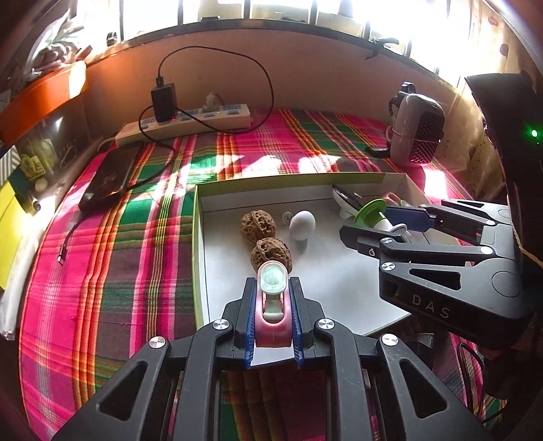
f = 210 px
### If a robot cleared objects in order of distance from the camera, farthest first, would the pink clip near (270, 332) be cleared before the white ball near (302, 224)?
no

### If a depth map placed the white ball near (302, 224) at the distance where the pink clip near (270, 332) really is, would the mapped distance for the white ball near (302, 224) be too high or too low?
too low

